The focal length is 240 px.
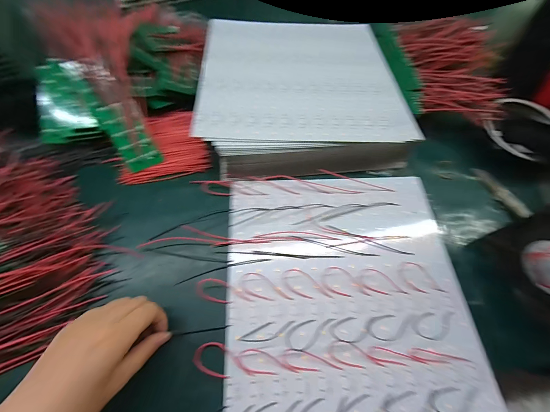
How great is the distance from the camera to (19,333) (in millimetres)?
235

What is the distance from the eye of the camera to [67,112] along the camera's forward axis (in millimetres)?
331

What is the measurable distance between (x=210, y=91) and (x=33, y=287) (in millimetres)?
306

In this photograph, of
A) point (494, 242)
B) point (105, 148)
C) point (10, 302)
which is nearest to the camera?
point (10, 302)

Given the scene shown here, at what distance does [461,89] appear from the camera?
36.4 cm

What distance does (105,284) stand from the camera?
27.7cm

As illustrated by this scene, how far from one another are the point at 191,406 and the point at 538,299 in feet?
1.273

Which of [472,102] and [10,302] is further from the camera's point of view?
[472,102]

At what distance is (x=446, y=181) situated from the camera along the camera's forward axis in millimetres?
369

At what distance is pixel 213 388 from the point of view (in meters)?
0.235

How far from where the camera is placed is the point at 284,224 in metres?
0.312

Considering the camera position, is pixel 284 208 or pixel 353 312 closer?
pixel 353 312

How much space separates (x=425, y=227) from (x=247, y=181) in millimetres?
252

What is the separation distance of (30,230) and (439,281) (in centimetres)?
47.3

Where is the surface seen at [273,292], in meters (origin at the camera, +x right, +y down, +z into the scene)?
(-0.002, 0.101, 0.276)

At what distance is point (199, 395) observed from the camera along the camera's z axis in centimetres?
23.3

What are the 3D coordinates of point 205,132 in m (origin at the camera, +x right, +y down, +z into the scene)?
(-0.088, -0.093, 0.302)

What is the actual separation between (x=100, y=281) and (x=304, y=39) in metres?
0.479

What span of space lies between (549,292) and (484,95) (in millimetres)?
278

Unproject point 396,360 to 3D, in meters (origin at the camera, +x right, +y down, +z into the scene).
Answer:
(0.129, 0.165, 0.254)

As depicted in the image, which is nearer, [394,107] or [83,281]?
[83,281]

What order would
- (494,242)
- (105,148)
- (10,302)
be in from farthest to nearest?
(105,148), (494,242), (10,302)

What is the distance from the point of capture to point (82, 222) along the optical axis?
28.8cm
